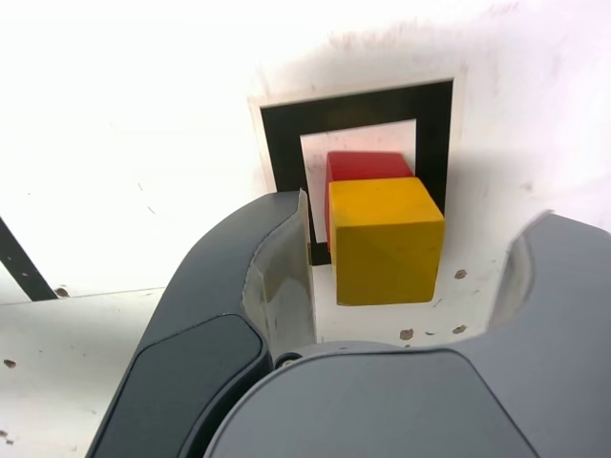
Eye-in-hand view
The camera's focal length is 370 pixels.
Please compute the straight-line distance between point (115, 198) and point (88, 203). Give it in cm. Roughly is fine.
2 cm
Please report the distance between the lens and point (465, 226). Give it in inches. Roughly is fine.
9 in
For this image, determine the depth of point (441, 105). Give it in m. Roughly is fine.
0.19 m
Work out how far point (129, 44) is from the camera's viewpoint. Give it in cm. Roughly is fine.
17 cm
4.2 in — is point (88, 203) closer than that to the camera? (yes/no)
No
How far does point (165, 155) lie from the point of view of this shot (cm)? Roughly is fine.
20 cm
